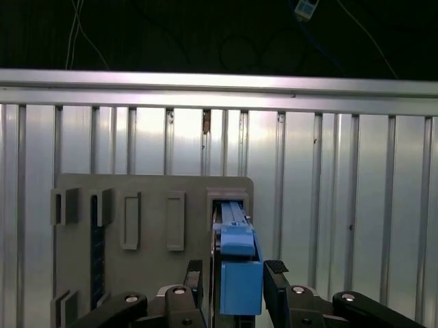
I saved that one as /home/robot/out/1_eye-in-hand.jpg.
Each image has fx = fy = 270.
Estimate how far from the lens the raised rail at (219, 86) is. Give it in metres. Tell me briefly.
Around 0.288 m.
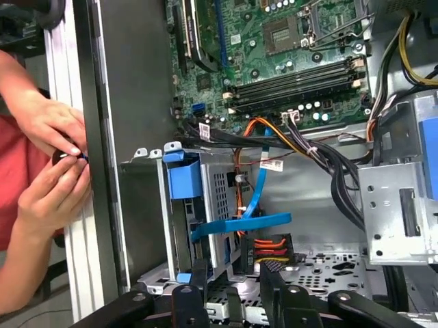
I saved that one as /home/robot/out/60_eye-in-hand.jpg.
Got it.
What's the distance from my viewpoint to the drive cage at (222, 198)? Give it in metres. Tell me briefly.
Looks like 0.260 m.
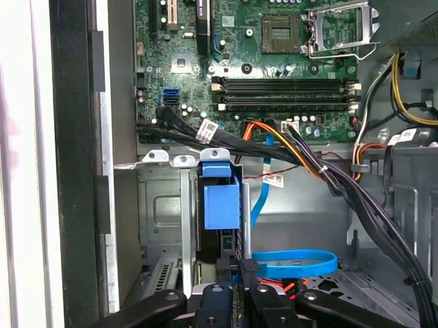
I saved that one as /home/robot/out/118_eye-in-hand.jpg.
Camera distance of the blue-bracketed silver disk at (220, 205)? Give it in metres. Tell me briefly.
0.160 m or so.
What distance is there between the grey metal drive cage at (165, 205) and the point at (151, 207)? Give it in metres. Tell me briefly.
About 0.016 m apart.
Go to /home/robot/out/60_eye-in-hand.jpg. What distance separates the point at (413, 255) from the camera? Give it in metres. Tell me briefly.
Somewhere near 0.159 m.
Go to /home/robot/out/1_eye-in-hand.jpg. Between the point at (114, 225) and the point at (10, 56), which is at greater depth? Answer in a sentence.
The point at (10, 56) sits farther back.
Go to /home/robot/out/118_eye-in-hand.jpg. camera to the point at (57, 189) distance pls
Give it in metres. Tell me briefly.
Close to 0.138 m.
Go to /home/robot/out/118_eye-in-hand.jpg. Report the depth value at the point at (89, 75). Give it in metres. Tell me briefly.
Estimated at 0.138 m.
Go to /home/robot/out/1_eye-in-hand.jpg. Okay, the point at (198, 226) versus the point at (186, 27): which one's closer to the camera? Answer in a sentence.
The point at (198, 226) is closer.
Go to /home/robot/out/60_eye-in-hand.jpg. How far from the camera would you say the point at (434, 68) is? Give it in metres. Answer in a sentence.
It's roughly 0.278 m from the lens.
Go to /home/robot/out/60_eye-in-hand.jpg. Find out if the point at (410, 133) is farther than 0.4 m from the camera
no
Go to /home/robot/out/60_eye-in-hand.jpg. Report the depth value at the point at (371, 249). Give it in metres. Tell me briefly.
About 0.168 m from the camera.
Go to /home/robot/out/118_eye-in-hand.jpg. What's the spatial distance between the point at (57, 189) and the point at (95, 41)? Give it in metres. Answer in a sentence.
The distance is about 0.079 m.
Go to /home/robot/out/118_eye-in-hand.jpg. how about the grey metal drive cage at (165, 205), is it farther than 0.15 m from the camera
yes
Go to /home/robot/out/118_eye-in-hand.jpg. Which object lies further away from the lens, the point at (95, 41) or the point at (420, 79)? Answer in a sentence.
The farther one is the point at (420, 79).
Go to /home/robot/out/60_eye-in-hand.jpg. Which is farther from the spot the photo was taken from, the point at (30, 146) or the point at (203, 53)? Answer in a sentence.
The point at (30, 146) is the farther one.
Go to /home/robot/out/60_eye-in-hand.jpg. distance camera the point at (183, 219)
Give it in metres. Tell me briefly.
Roughly 0.232 m.
